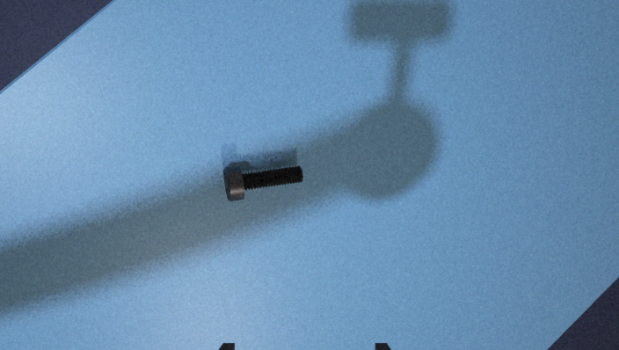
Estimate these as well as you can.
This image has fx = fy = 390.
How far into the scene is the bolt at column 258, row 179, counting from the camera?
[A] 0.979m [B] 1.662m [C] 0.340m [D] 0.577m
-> [C] 0.340m
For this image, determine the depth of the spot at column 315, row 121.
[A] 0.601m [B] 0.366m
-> [B] 0.366m
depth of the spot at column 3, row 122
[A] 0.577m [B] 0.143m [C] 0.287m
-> [C] 0.287m
